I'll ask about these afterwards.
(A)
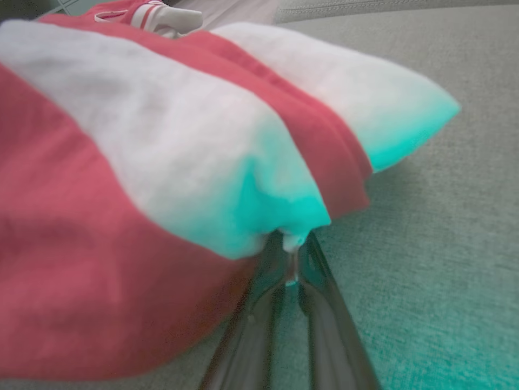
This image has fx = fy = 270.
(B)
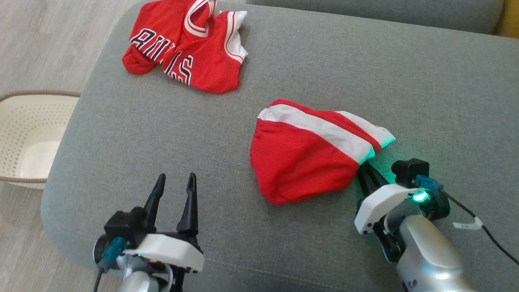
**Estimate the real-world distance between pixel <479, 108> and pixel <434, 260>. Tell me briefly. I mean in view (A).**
That's roughly 8.2 cm.

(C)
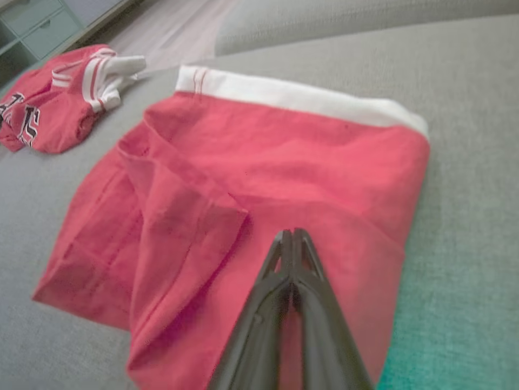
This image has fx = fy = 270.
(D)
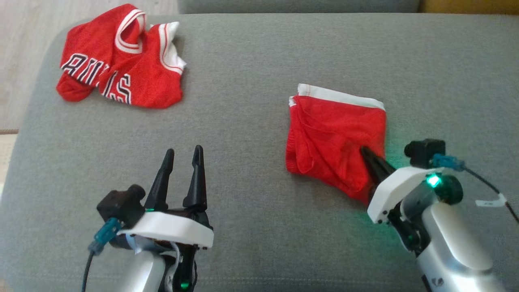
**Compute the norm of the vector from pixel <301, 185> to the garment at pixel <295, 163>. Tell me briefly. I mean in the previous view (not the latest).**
I'd say 1.3 cm.

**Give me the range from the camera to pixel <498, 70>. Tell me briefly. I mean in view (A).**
Roughly 12.5 cm.

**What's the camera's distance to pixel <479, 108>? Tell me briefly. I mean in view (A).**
Roughly 11.2 cm from the viewpoint.

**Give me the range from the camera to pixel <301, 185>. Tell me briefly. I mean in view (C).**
Approximately 12.0 cm.

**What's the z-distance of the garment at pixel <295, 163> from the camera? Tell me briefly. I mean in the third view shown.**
Maybe 12.7 cm.

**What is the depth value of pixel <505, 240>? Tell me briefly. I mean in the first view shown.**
Roughly 7.5 cm from the viewpoint.

